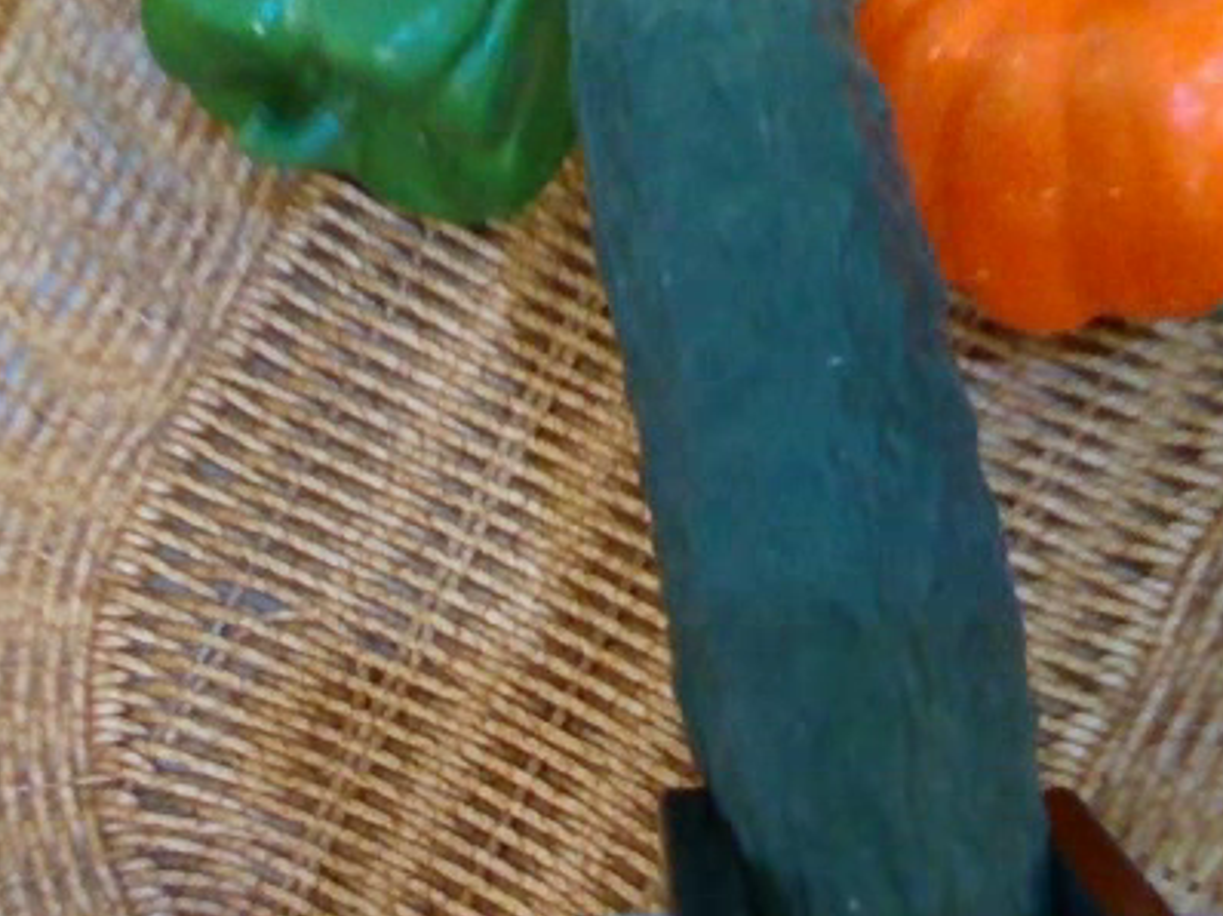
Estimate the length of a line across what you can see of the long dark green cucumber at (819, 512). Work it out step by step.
Physical size ≈ 3.0 cm
Opposite edges: (660, 548), (981, 477)
Size in pixels = √((981 - 660)² + (548 - 477)²) = 329 px
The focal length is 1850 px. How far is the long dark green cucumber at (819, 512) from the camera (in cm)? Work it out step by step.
Depth = focal length × physical size / size in pixels = 1850 × 3.0 / 329 = 16.9 cm
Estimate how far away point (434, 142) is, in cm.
31.0
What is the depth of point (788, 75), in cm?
17.4
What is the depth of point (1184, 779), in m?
0.302
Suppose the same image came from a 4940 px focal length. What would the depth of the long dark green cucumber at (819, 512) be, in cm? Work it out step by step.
Depth = focal length × physical size / size in pixels = 4940 × 3.0 / 329 = 45.0 cm
